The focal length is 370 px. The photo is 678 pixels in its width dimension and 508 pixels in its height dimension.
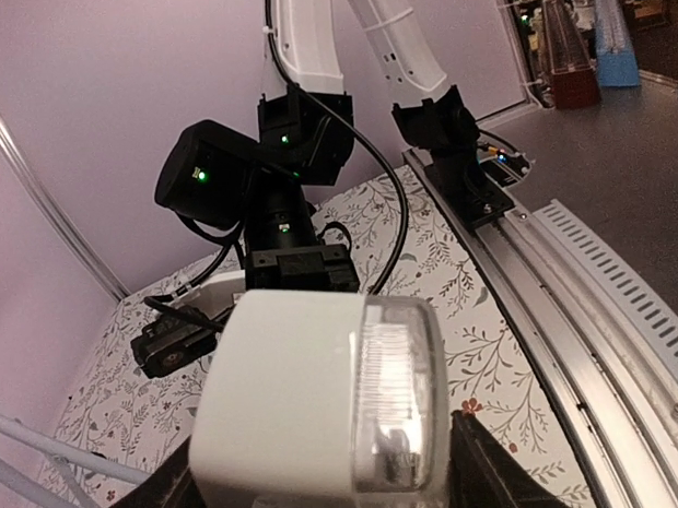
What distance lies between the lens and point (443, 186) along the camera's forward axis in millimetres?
495

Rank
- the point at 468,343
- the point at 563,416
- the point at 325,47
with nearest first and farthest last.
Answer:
the point at 563,416 < the point at 325,47 < the point at 468,343

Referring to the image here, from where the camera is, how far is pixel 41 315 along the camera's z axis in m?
0.57

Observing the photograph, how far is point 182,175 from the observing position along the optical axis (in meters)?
0.23

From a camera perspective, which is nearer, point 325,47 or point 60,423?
point 325,47

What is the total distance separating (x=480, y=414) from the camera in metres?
0.25

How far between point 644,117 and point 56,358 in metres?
1.13

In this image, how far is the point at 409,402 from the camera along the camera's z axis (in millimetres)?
70

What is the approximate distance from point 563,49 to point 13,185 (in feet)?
3.71

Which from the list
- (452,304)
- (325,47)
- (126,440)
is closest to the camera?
(325,47)

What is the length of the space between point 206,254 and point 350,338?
29.92 inches

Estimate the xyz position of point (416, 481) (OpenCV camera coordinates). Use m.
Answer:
(0.015, 0.044, 0.062)

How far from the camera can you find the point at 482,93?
636mm

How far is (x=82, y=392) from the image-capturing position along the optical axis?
0.53 meters

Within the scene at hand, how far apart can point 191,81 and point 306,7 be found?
0.41 meters

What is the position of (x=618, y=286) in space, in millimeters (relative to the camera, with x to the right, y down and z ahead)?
(249, 30, 268)

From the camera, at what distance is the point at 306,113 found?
0.28 m

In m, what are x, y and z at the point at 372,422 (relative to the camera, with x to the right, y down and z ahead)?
(0.006, 0.032, 0.067)

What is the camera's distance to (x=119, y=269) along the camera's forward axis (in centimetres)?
78.8

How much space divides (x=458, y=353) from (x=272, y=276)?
0.19 m

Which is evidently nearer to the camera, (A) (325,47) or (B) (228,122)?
(A) (325,47)

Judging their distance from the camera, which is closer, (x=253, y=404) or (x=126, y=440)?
(x=253, y=404)

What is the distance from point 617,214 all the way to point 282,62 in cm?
37.2
